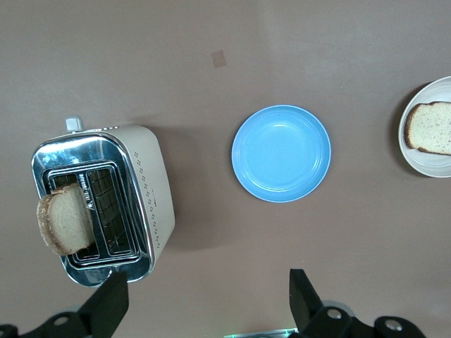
Prompt: Does a rightward nudge carry the slice near <65, 221> away from the centre or toward the centre of the image?
Response: Toward the centre.

Prompt: To push the toaster near <115, 162> aside, should the gripper travel along the left or right part of the frame?
Response: Left.

